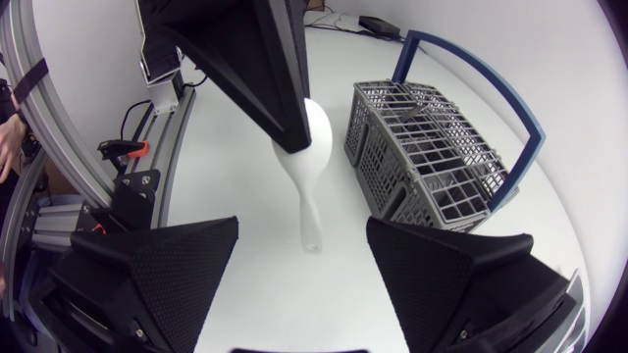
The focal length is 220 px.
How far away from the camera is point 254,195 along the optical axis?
0.302 meters

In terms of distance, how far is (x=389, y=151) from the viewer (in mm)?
226

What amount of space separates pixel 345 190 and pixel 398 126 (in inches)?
4.97

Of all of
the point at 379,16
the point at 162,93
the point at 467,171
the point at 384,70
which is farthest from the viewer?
the point at 379,16

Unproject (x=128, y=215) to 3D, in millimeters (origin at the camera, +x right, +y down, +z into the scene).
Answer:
(-199, 56, 188)

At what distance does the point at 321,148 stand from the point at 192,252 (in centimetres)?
6.6

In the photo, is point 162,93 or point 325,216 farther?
point 162,93

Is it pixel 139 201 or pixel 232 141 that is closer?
pixel 139 201

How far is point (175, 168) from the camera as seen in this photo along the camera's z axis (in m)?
0.324

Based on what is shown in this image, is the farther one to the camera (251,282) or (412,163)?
(251,282)

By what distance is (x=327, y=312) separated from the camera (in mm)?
203

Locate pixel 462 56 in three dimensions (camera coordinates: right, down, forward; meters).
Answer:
(0.155, -0.107, 0.159)

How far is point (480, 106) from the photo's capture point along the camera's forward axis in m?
0.532

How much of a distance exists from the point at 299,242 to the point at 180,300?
0.215 metres

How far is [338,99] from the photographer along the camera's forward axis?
47.1cm

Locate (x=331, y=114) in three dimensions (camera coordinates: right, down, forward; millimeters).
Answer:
(52, -101, 432)

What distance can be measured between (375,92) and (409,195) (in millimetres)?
144

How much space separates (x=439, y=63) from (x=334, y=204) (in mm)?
838

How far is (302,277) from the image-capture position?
230 millimetres

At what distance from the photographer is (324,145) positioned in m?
0.096

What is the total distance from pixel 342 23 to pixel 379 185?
1.129 m

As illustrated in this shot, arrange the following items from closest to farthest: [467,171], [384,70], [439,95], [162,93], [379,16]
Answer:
[467,171] → [439,95] → [162,93] → [384,70] → [379,16]

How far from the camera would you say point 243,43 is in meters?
0.074
